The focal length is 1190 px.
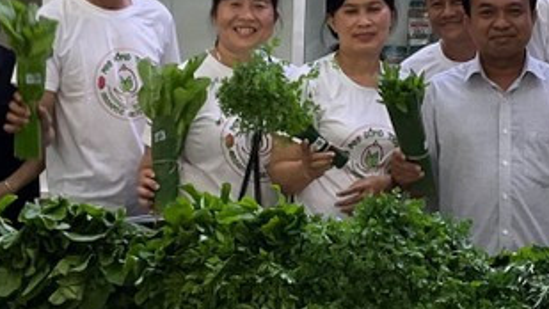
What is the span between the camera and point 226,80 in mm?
2415

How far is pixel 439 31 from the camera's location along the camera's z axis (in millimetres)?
3156

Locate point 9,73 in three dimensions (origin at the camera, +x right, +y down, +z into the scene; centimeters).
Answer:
(-74, -23, 346)

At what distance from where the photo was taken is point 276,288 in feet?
6.47

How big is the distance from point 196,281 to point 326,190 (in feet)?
2.70

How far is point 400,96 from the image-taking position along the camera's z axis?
2437 mm

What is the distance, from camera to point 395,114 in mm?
2472

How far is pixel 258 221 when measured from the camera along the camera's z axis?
2017 millimetres

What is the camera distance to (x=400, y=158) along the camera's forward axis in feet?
8.42

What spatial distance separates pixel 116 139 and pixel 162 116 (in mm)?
808

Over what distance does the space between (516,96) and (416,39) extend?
1.65 metres

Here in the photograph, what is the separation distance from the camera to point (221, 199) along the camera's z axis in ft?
6.90

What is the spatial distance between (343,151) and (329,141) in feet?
0.33

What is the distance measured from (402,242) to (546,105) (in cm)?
83

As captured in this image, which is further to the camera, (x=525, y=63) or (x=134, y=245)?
(x=525, y=63)

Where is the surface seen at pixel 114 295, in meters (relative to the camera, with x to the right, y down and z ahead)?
(-0.27, 0.24, 2.08)

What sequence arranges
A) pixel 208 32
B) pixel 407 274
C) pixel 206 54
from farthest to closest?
1. pixel 208 32
2. pixel 206 54
3. pixel 407 274

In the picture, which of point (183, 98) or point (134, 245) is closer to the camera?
point (134, 245)

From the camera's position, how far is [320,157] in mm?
2516

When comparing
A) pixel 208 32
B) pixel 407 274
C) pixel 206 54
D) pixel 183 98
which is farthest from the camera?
pixel 208 32

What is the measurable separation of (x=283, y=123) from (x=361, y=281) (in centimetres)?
53

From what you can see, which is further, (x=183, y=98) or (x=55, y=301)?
(x=183, y=98)

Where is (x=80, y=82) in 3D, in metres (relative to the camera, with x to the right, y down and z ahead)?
(-0.51, -0.19, 3.24)
